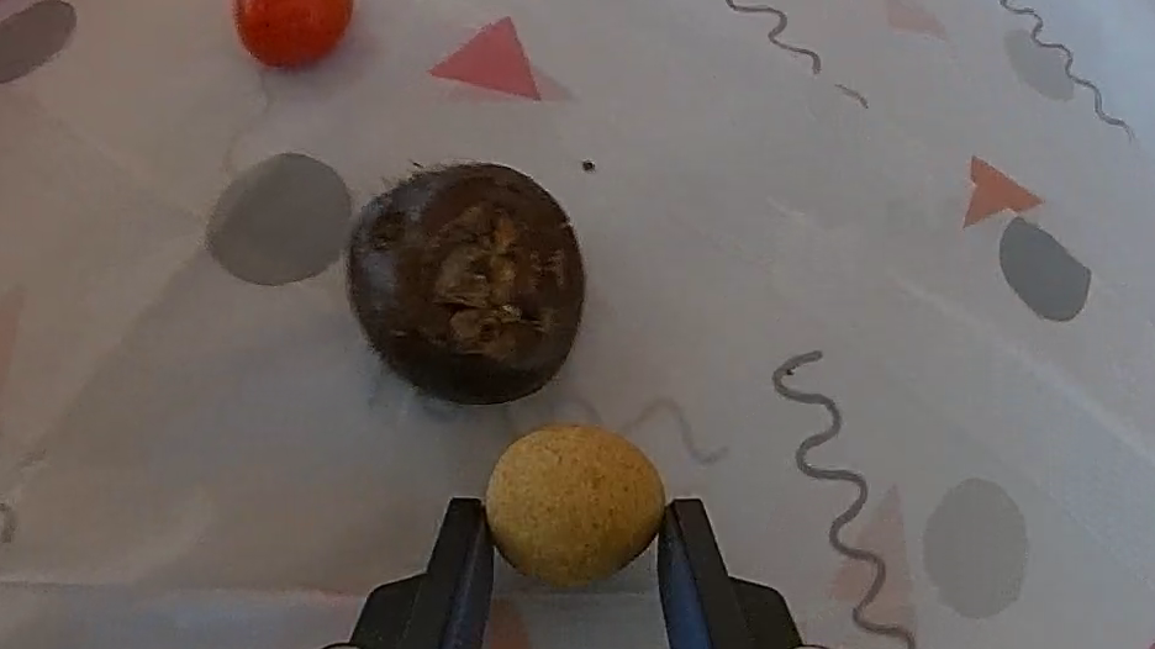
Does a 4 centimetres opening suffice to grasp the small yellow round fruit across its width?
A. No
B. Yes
B

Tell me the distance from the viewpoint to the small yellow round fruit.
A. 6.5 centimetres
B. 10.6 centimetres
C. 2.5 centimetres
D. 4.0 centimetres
B

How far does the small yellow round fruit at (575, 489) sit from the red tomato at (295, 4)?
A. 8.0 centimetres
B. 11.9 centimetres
B

